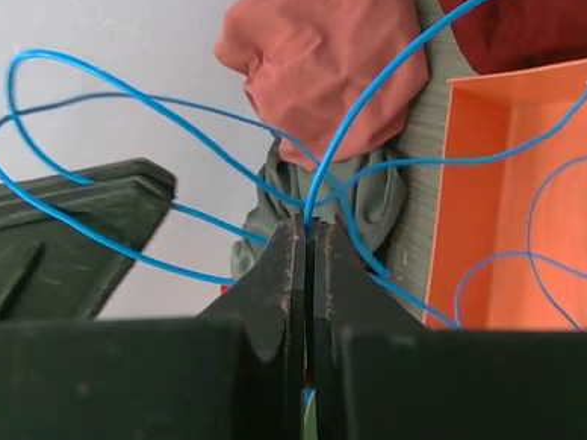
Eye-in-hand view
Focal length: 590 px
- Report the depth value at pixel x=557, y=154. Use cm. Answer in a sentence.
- Relative to the camera, pixel x=557, y=154 sits at a depth of 36.6 cm.
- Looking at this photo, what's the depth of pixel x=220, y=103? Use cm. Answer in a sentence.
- Pixel x=220, y=103 appears at a camera distance of 70.1 cm.
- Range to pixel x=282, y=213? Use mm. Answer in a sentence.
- The distance from the camera to pixel x=282, y=213 is 539 mm.
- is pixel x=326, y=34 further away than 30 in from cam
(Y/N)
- N
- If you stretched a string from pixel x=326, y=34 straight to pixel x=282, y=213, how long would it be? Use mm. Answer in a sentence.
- distance from pixel x=326, y=34 to pixel x=282, y=213 is roughly 164 mm
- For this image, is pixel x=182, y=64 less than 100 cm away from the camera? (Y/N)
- Y
